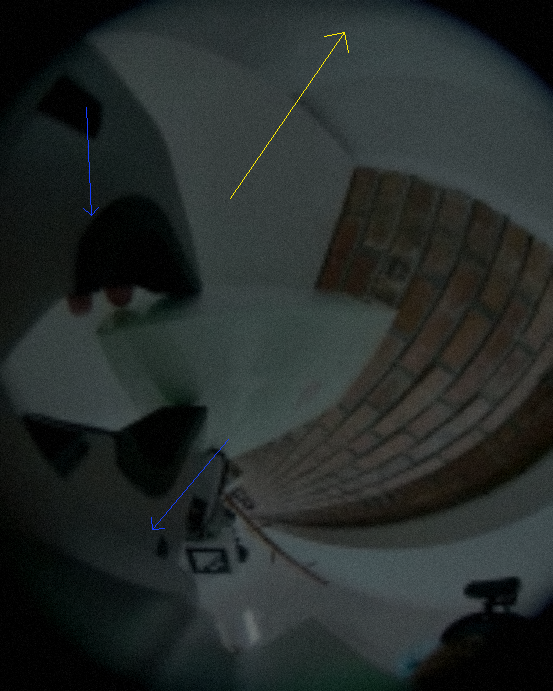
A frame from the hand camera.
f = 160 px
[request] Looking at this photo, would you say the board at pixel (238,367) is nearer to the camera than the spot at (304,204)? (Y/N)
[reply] Y
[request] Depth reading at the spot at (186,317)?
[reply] 7 cm
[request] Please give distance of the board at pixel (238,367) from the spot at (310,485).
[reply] 87 cm
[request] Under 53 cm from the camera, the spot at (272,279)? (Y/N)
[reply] Y
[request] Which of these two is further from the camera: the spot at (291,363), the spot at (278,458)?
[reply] The spot at (278,458)
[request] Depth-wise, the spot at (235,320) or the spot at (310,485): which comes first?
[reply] The spot at (235,320)
